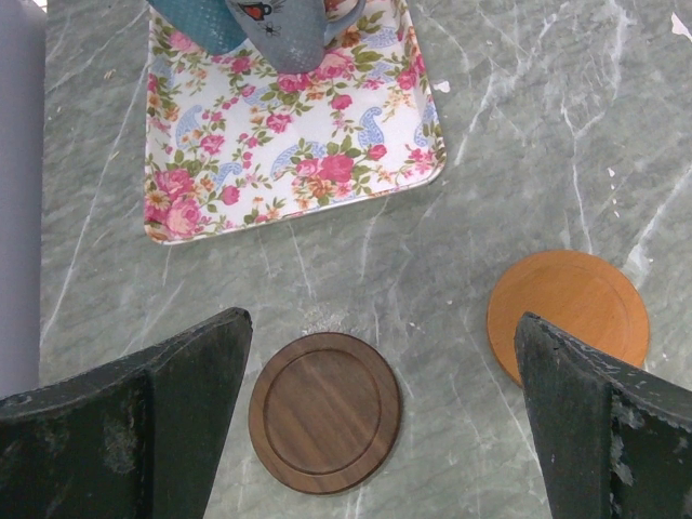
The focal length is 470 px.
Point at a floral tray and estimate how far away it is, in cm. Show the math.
Position in the image: (274, 146)
Edge pixels: (147, 127), (435, 114)
Apparent size = sqrt((435 - 147)^2 + (127 - 114)^2) = 288 px
Actual size ≈ 22.0 cm
Distance = focal length * actual size / apparent size = 470 * 22.0 / 288 = 35.9 cm
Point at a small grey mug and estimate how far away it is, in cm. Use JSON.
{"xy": [290, 31], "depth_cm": 32.2}
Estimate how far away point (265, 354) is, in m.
0.293
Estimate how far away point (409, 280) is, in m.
0.297
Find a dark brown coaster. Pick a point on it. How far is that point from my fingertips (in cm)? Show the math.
Where the fingertips would meet: pixel (379, 317), depth ≈ 14.9 cm
Dark brown coaster: pixel (324, 399), depth ≈ 27.1 cm
Ahead = object depth - fingertip depth = 27.1 - 14.9 = 12.2 cm
Right of the fingertips ≈ -3.7 cm
Down from the fingertips ≈ 6.2 cm
Total distance = sqrt(ahead^2 + right^2 + down^2) = sqrt(12.2^2 + (-3.7)^2 + 6.2^2) = 14.2 cm
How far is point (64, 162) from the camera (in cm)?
37.2
